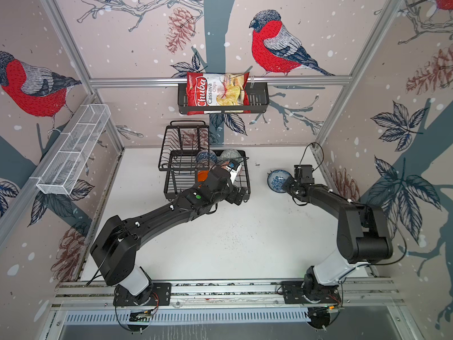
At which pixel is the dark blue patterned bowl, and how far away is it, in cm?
(206, 157), 114.0 cm
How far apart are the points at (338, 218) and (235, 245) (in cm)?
45.6
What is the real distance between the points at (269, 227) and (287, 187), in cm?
19.8
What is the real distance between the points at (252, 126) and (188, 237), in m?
0.713
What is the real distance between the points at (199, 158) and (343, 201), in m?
0.719
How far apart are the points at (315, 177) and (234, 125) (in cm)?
53.0
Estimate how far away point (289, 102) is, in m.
1.091
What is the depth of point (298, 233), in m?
0.905
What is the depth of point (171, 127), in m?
0.999
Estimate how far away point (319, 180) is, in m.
1.096
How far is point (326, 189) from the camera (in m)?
0.644
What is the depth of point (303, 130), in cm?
122.7
